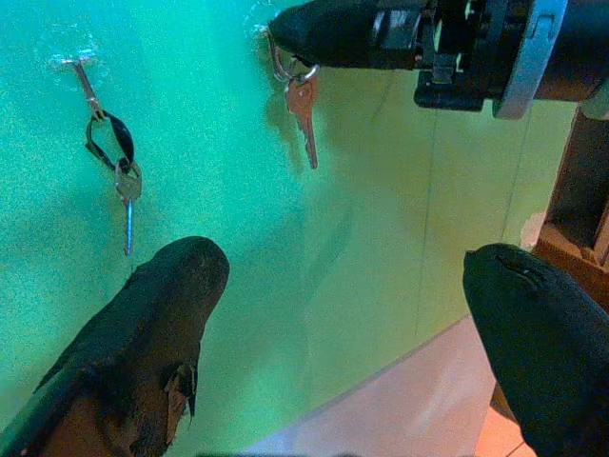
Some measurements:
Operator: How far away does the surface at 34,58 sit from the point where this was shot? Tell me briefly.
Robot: Roughly 5.6 inches from the viewpoint.
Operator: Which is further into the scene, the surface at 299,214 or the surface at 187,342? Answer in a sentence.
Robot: The surface at 299,214 sits farther back.
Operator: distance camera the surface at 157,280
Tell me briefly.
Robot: Depth: 2.9 inches.
